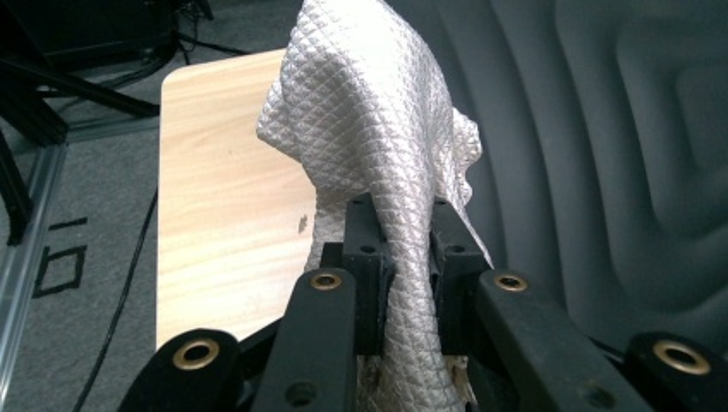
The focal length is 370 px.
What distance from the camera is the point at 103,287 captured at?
90.9 cm

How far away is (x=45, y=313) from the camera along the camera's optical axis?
878mm

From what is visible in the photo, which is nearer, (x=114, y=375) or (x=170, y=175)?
(x=170, y=175)

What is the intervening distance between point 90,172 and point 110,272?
1.182 feet

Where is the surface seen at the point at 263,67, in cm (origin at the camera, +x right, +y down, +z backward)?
(-10.3, -14.4, -38.7)

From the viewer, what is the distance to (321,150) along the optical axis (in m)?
0.12

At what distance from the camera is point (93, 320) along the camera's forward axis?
2.848 feet

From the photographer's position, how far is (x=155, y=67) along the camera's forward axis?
4.347ft

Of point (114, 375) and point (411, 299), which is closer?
point (411, 299)

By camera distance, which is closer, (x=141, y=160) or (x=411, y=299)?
(x=411, y=299)

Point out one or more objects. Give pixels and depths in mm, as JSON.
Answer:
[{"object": "white quilted cloth", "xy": [378, 155], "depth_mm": 92}]

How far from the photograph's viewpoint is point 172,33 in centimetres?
135.8

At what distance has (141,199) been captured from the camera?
104.2cm

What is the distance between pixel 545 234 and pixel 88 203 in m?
1.19

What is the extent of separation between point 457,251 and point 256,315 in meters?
0.20

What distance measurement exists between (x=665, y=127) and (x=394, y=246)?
35.7cm

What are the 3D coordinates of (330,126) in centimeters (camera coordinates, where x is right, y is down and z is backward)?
(-1.0, -2.4, -11.5)

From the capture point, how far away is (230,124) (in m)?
0.34
